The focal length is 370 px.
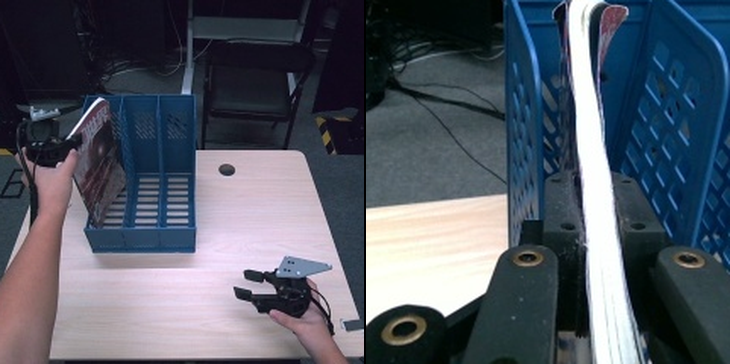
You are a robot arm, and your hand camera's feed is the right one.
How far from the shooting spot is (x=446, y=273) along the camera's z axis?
1.240 ft

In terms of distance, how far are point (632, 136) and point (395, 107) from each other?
148.1 cm

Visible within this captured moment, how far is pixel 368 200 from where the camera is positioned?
3.918 feet

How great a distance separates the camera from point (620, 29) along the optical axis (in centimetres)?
21.5

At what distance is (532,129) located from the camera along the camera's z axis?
0.163 metres

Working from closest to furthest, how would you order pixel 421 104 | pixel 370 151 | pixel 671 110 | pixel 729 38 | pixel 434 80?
pixel 671 110 < pixel 729 38 < pixel 370 151 < pixel 421 104 < pixel 434 80

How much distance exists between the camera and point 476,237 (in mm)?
408

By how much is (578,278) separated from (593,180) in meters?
0.024

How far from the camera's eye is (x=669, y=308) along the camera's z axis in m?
0.066

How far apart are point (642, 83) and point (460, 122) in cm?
133.7

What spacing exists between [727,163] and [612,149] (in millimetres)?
91

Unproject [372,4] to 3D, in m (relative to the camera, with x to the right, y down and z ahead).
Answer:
(-0.776, -0.785, 1.638)

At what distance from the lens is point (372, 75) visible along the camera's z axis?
144.4 cm

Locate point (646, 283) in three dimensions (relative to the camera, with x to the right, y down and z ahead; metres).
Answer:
(0.022, 0.023, 0.081)

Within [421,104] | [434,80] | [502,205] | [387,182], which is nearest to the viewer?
[502,205]

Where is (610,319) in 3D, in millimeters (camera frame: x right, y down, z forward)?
(12, 26, 69)

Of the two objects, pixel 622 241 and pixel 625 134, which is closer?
pixel 622 241

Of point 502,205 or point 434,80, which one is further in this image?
point 434,80

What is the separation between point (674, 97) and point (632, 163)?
0.069 meters

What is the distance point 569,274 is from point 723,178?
247mm

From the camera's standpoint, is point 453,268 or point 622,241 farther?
point 453,268

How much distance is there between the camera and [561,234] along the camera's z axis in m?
0.080

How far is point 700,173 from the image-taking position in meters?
0.178
